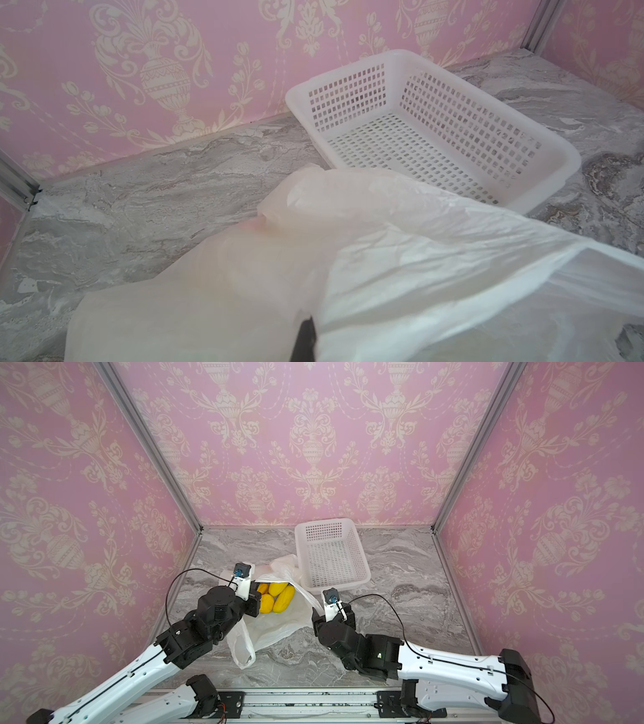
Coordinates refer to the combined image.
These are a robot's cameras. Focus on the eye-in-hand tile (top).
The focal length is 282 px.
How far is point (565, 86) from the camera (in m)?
0.603
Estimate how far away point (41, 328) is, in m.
0.360
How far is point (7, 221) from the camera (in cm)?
51.3
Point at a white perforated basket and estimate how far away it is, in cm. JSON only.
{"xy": [571, 161], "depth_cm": 33.6}
